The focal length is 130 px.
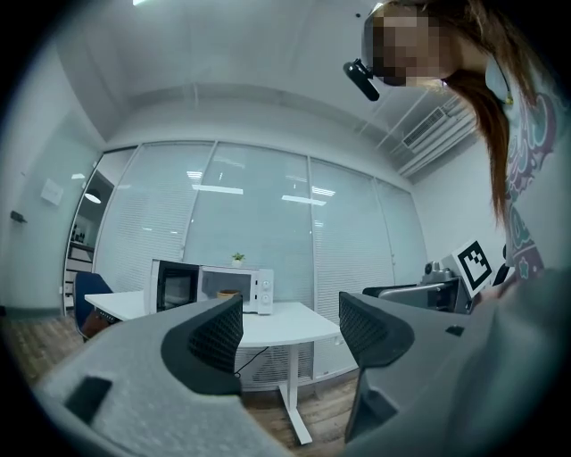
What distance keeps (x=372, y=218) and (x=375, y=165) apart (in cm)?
107.5

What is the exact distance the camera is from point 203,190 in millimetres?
1072

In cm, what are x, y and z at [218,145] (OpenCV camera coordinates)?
(-80.4, -93.8, 125.8)

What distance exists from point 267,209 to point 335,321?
1.17m

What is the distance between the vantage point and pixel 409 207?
1.87m

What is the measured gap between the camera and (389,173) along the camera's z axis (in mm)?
1961

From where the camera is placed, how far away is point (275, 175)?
1312 millimetres

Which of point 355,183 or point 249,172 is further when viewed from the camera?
point 355,183

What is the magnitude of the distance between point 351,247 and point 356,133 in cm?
226.5

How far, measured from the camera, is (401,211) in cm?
175.1

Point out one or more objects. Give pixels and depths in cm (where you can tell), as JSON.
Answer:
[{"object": "small tan bowl-like container", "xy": [228, 294]}, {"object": "white microwave", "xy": [254, 291], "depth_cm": 68.4}, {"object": "small potted plant", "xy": [236, 259], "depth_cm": 74.9}]

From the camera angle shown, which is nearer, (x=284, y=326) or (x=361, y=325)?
(x=361, y=325)

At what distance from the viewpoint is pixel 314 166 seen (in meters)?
1.50

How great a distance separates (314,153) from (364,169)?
82.6 cm

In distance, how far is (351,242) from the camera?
1307 mm

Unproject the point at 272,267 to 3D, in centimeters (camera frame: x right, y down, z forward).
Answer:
(-13.8, 30.7, 103.8)

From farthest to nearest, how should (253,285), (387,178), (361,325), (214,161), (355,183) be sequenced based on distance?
(387,178) > (355,183) > (214,161) > (253,285) > (361,325)

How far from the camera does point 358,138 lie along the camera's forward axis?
203.2 cm
